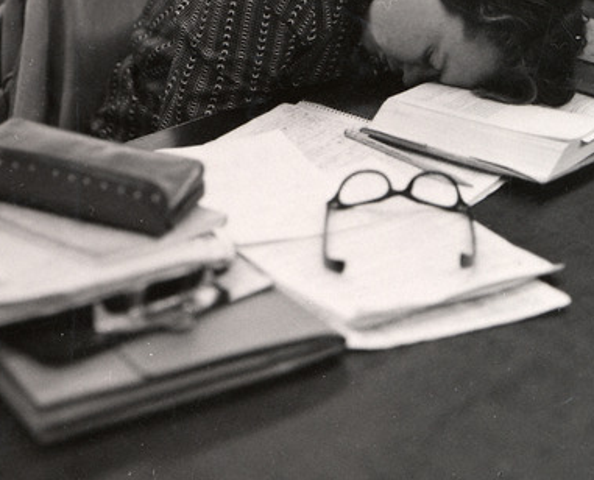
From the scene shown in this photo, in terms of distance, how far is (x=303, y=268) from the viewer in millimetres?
998

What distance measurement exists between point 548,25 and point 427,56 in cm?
17

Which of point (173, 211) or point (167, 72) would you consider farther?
point (167, 72)

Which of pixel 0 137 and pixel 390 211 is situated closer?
pixel 0 137

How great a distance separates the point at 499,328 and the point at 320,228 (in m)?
0.21

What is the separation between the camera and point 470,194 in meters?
1.21

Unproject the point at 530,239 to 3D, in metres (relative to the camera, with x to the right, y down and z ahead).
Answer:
(0.25, 0.00, 1.13)

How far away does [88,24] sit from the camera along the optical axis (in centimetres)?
157

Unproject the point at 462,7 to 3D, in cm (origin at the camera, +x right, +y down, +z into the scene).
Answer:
(24, -34, 152)

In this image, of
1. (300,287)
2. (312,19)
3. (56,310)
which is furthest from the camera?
(312,19)

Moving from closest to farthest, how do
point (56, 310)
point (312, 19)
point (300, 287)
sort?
point (56, 310) → point (300, 287) → point (312, 19)

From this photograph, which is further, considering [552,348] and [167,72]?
[167,72]

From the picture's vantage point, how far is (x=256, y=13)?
149cm

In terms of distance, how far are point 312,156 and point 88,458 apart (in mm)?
589

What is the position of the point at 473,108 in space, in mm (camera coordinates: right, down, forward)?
(229, -172, 1380)

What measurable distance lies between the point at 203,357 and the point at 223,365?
0.8 inches

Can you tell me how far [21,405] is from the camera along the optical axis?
30.2 inches

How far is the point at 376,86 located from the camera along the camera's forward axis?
155 centimetres

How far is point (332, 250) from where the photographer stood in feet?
3.41

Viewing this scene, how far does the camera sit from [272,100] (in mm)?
1467

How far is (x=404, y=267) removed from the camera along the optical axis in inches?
39.8

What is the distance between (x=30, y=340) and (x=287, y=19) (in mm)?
825

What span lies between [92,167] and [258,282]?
174 mm
